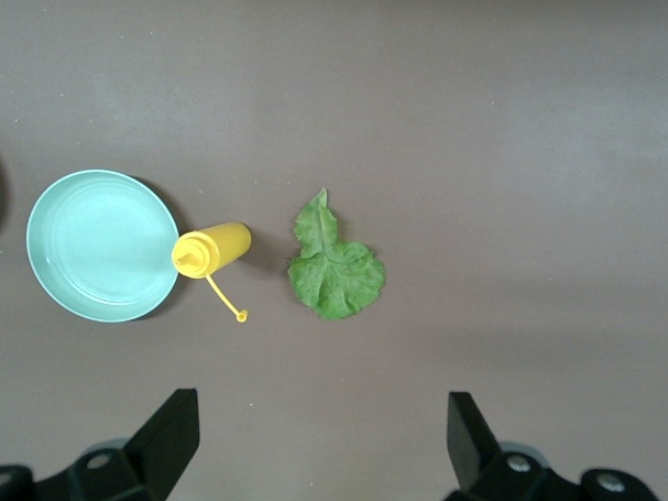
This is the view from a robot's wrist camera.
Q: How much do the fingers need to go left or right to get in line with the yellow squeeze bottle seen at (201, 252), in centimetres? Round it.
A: 14 centimetres to the left
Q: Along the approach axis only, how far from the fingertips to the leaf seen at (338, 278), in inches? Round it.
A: 16 inches
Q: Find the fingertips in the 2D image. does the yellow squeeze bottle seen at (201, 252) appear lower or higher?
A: higher
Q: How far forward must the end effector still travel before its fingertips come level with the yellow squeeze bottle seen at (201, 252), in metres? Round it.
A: 0.26 metres
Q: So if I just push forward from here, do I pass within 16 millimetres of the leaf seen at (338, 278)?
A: nope
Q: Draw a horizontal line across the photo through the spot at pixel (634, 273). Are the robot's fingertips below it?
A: yep
